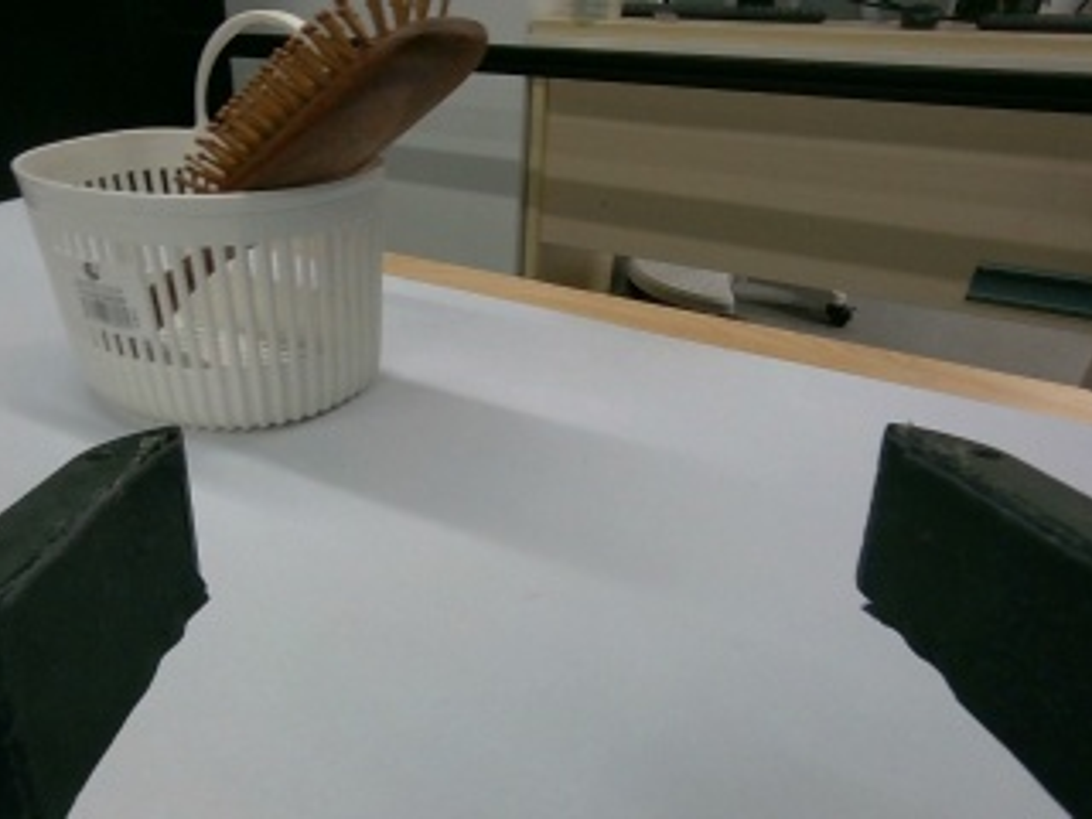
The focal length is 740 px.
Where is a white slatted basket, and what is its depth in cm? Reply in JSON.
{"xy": [257, 325], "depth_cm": 28.8}
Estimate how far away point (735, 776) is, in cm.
17.9
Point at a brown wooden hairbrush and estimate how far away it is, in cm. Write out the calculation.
Location: (339, 83)
Edges: (282, 49), (381, 152)
Apparent span = √((381 - 282)² + (152 - 49)²) = 143 px
Actual span ≈ 5.0 cm
Distance from the camera = focal length × actual span / apparent span = 740 × 5.0 / 143 = 25.9 cm
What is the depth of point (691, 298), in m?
1.926
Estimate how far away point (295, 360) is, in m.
0.301
